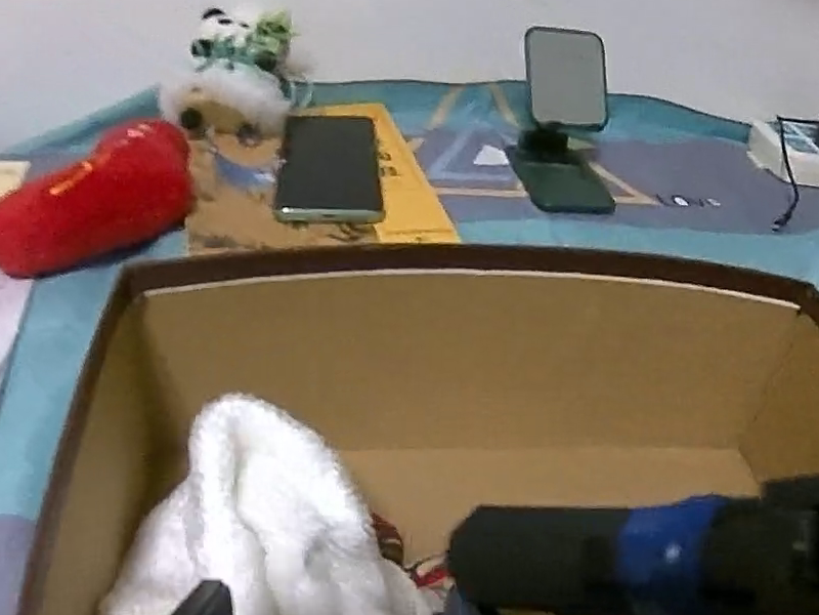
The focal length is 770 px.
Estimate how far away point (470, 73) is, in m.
0.63
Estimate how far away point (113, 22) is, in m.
0.56
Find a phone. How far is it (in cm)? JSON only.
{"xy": [331, 167], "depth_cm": 54.0}
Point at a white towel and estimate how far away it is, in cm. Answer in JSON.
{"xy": [274, 551], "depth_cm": 21.9}
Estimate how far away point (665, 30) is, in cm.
60.8
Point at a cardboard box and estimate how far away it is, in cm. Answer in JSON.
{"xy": [438, 346], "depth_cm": 33.1}
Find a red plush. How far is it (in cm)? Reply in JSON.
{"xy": [90, 203], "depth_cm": 45.6}
